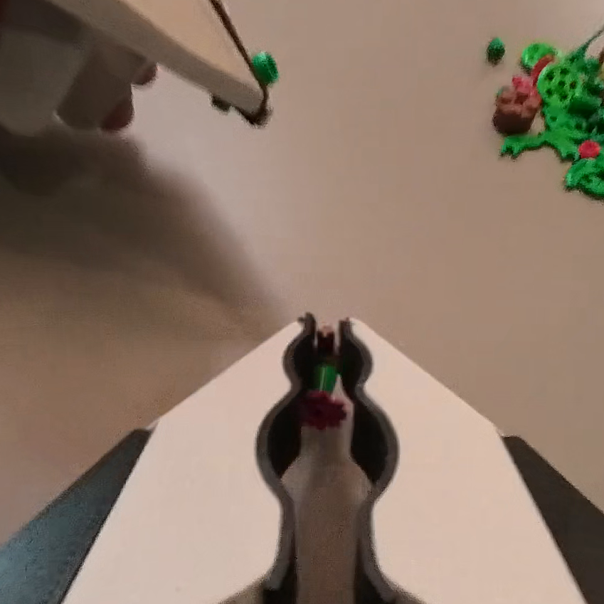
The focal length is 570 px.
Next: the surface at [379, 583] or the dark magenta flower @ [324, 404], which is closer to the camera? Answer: the surface at [379, 583]
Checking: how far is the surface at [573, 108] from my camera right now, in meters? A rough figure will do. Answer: 0.24 m
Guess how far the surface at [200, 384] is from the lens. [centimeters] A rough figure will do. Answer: 18 cm
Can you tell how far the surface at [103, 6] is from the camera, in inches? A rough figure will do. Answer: 5 in
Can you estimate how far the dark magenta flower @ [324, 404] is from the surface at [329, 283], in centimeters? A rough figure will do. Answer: 5 cm
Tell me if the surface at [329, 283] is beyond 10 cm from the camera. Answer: yes
